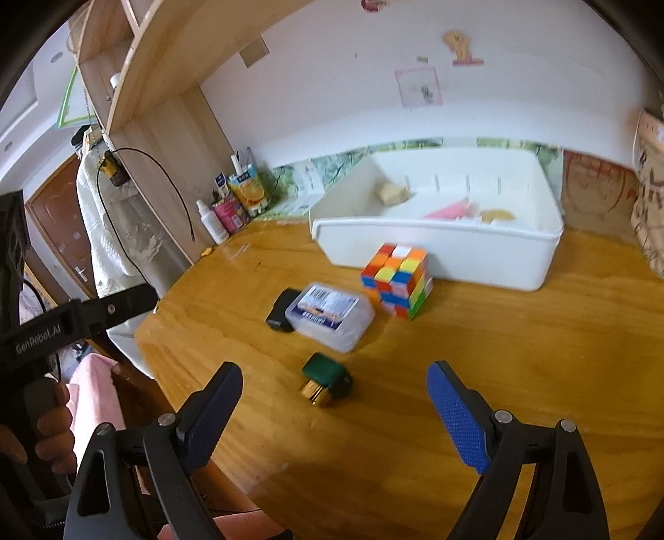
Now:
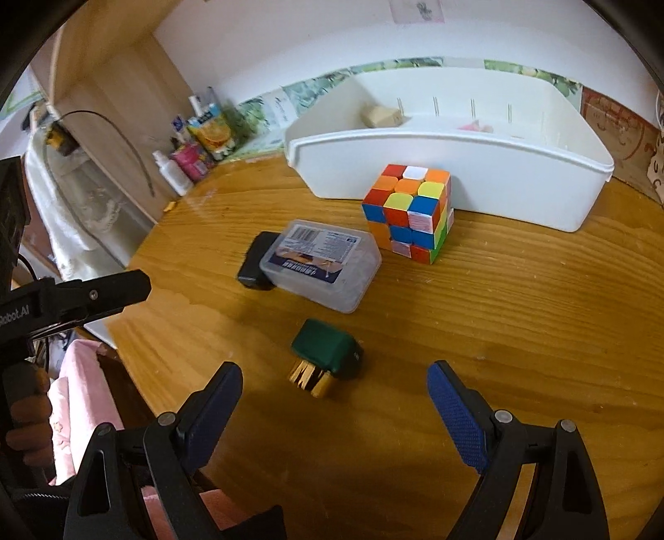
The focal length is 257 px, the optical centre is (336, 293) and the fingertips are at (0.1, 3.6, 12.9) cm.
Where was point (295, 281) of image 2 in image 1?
[309, 327]
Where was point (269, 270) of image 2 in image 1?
[292, 318]
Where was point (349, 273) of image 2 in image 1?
[348, 324]
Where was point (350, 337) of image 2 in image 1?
[344, 366]
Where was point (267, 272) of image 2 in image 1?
[290, 319]
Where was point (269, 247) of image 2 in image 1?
[292, 301]
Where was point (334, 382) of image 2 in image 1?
[330, 397]
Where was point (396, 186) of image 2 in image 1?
[386, 262]
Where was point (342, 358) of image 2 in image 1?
[336, 379]
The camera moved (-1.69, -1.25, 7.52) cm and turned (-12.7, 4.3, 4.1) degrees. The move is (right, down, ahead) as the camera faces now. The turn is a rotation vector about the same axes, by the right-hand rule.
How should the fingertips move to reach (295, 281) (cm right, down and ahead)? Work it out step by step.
Same point in image 1: (309, 327)
Lens distortion: small
Corrected for the turn = (309, 327) rotated by (12.7, -4.3, -4.1) degrees = (290, 272)
Shift in y = 272 − 281 = -9 px, too small to triangulate
Depth ≈ 19.6 cm
Right of the camera = (x − centre x) × depth / focal length = (295 − 336) × 19.6 / 257 = -3.1 cm
Down from the camera = (y − centre y) × depth / focal length = (281 − 293) × 19.6 / 257 = -0.9 cm
From the fingertips = (right, down, depth) − fingertips = (-3.1, -0.9, 19.6) − (0.1, 3.6, 12.9) = (-3.2, -4.5, 6.7) cm
Between the fingers? no
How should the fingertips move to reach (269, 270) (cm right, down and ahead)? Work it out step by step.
Same point in image 1: (292, 318)
Lens distortion: small
Corrected for the turn = (292, 318) rotated by (12.7, -4.3, -4.1) degrees = (272, 265)
Shift in y = 265 − 270 = -5 px, too small to triangulate
Depth ≈ 20.8 cm
Right of the camera = (x − centre x) × depth / focal length = (269 − 336) × 20.8 / 257 = -5.4 cm
Down from the camera = (y − centre y) × depth / focal length = (270 − 293) × 20.8 / 257 = -1.9 cm
From the fingertips = (right, down, depth) − fingertips = (-5.4, -1.9, 20.8) − (0.1, 3.6, 12.9) = (-5.5, -5.5, 7.9) cm
Between the fingers? no
